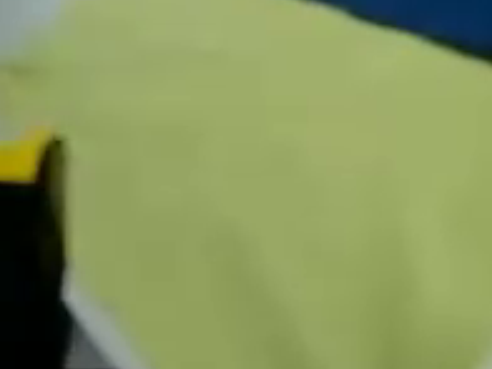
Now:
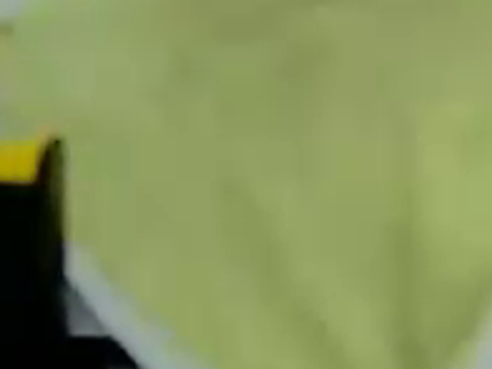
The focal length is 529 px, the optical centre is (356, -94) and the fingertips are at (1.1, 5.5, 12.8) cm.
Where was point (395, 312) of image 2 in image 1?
out of view
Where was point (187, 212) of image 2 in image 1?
[185, 261]
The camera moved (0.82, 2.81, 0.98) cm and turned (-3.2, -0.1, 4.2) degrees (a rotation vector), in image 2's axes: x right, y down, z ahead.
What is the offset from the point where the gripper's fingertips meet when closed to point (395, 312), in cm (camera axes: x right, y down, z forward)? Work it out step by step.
Same point in image 1: out of view, so can't triangulate
Depth ≈ 14.9 cm
Right of the camera ≈ 1.4 cm
Down from the camera ≈ 14.6 cm
Offset = (right, down, depth) − fingertips = (1.4, 14.6, 14.9) − (1.1, 5.5, 12.8) = (0.3, 9.1, 2.1) cm
If I closed now, would that point be between the fingertips? no
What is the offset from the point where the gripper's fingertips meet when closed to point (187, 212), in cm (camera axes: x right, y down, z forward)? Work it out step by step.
Same point in image 1: (185, 261)
Lens distortion: too large to triangulate
Depth ≈ 19.5 cm
Right of the camera ≈ -7.4 cm
Down from the camera ≈ 13.4 cm
Offset = (right, down, depth) − fingertips = (-7.4, 13.4, 19.5) − (1.1, 5.5, 12.8) = (-8.5, 7.9, 6.7) cm
If I closed now, would that point be between the fingertips? no
